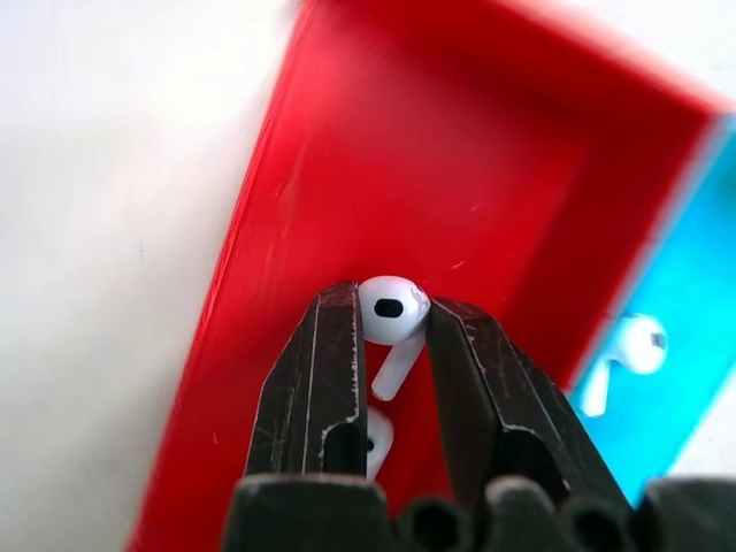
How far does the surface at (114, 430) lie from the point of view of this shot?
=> 11.0cm
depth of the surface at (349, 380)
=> 6.5cm
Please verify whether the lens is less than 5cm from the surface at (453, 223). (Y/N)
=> N
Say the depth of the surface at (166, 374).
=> 10.8cm
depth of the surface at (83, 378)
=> 10.6cm
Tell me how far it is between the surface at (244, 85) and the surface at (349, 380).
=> 6.7cm
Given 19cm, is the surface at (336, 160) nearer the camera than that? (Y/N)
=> Y
